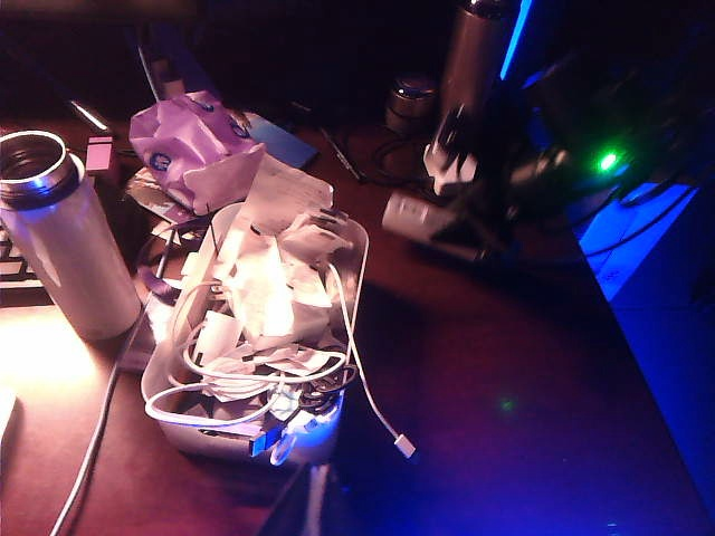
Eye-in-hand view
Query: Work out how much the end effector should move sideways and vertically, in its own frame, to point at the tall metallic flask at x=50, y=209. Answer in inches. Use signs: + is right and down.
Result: [-8.5, 2.3]
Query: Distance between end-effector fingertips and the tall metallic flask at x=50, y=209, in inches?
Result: 13.8
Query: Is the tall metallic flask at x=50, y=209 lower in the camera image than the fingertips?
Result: no
